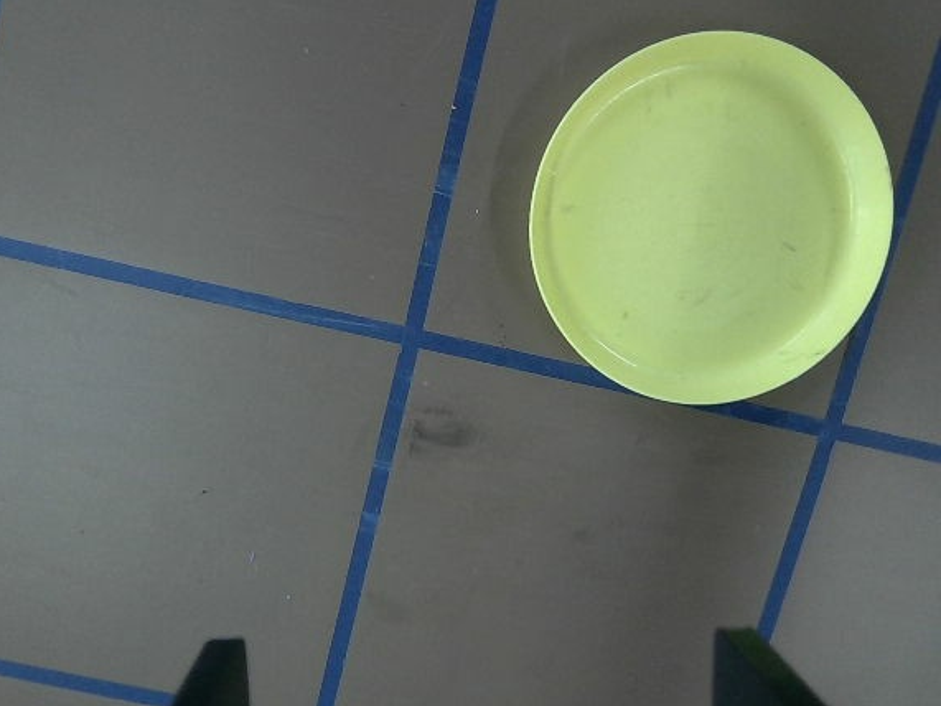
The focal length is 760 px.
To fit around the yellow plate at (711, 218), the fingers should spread 7.3 inches.
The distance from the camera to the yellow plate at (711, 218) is 15.7 inches.
